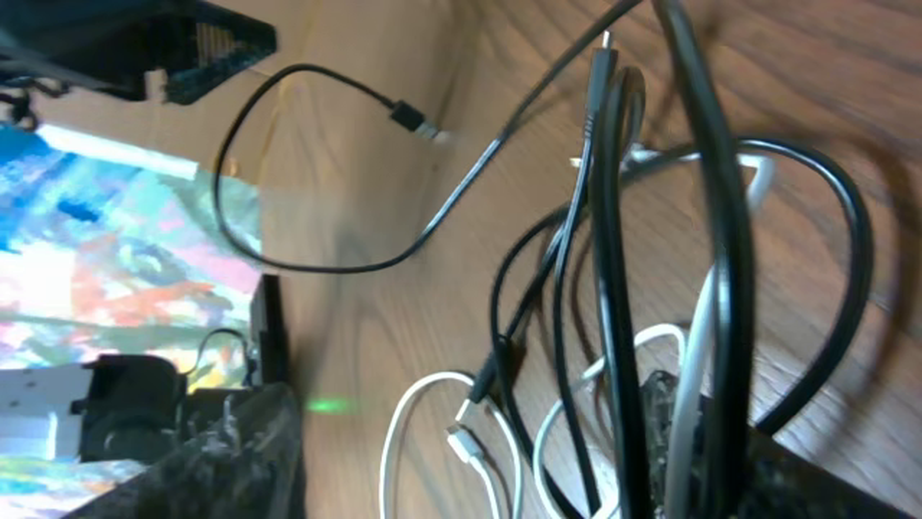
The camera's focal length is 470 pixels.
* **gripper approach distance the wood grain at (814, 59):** 7.7 cm
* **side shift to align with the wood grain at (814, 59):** right 10.5 cm
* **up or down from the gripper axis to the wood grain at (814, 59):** up
